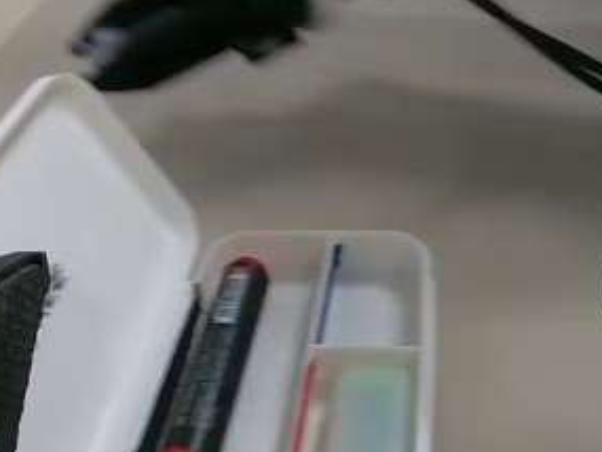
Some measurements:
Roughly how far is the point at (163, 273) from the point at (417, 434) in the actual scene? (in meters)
0.111 m

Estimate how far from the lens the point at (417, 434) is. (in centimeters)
23.8 cm

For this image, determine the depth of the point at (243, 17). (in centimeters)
35.8 cm

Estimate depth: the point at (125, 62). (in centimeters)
36.2 cm

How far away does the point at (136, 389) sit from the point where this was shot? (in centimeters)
26.4 cm

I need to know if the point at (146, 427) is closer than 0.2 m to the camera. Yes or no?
no

